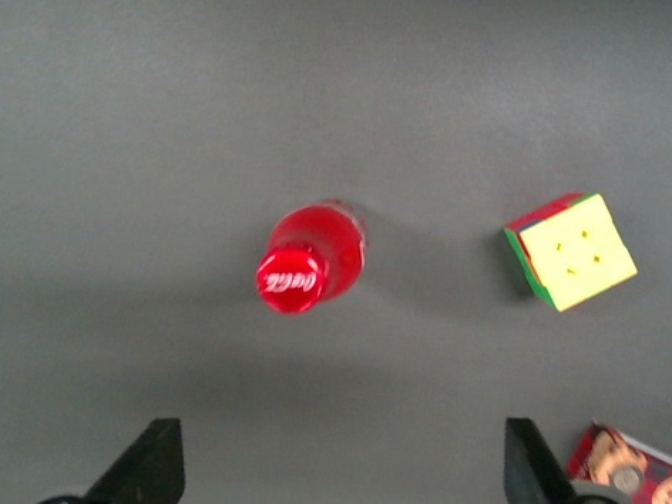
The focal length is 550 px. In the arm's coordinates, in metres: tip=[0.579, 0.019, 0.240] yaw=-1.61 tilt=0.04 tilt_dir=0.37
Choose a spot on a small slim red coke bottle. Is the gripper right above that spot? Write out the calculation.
Small slim red coke bottle: pixel (313, 259)
Going straight down, the gripper lands at: (367, 281)
Offset right in the image ≈ -0.015 m
Offset up in the image ≈ 0.039 m
Image right, in the arm's axes = (cos(yaw), sin(yaw)) = (cos(-1.61), sin(-1.61)) = (-0.039, -0.999)
Image up, in the arm's axes = (-sin(yaw), cos(yaw)) = (0.999, -0.039)
Move = offset right × image right + offset up × image up = -0.015 × (-0.039, -0.999) + 0.039 × (0.999, -0.039) = (0.040, 0.013) m
Goal = tip + move = (0.579, 0.019) + (0.040, 0.013) = (0.619, 0.032) m
Distance to move = √(0.040² + 0.013²) = 0.042 m
Lined up (within 0.02 m)? 0.042 ≥ 0.02, so no
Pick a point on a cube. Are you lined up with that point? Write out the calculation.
Cube: pixel (570, 249)
Going straight down, the gripper lands at: (367, 281)
Offset right in the image ≈ 0.129 m
Offset up in the image ≈ 0.027 m
Image right, in the arm's axes = (cos(yaw), sin(yaw)) = (cos(-1.61), sin(-1.61)) = (-0.039, -0.999)
Image up, in the arm's axes = (-sin(yaw), cos(yaw)) = (0.999, -0.039)
Move = offset right × image right + offset up × image up = 0.129 × (-0.039, -0.999) + 0.027 × (0.999, -0.039) = (0.022, -0.130) m
Goal = tip + move = (0.579, 0.019) + (0.022, -0.130) = (0.601, -0.111) m
Distance to move = √(0.022² + (-0.130)²) = 0.132 m
Lined up (within 0.02 m)? 0.132 ≥ 0.02, so no
